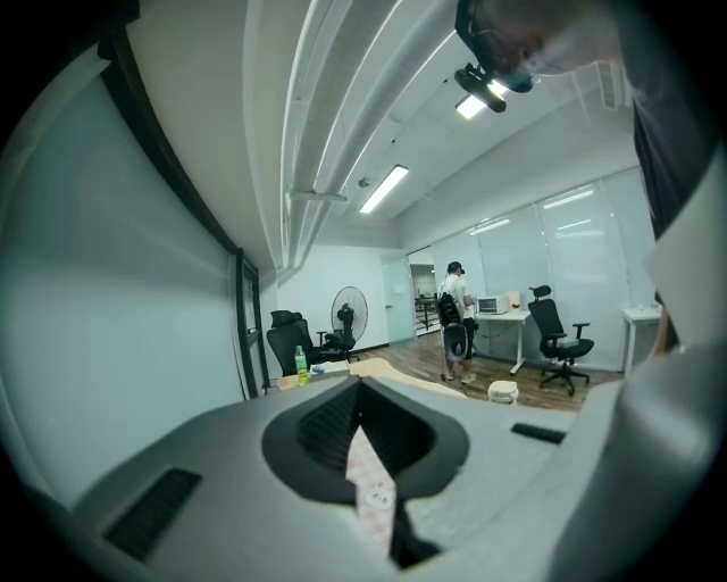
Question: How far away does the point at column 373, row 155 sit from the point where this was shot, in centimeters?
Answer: Roughly 205.6 centimeters.

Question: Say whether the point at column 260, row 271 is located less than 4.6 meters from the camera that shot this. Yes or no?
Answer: Yes.

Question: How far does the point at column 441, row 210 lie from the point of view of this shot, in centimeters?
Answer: Roughly 323.8 centimeters.

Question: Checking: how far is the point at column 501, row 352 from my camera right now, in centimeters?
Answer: Roughly 236.2 centimeters.

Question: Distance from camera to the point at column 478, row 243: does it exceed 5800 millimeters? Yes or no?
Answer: No.

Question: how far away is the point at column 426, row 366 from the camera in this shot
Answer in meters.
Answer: Roughly 2.674 meters.

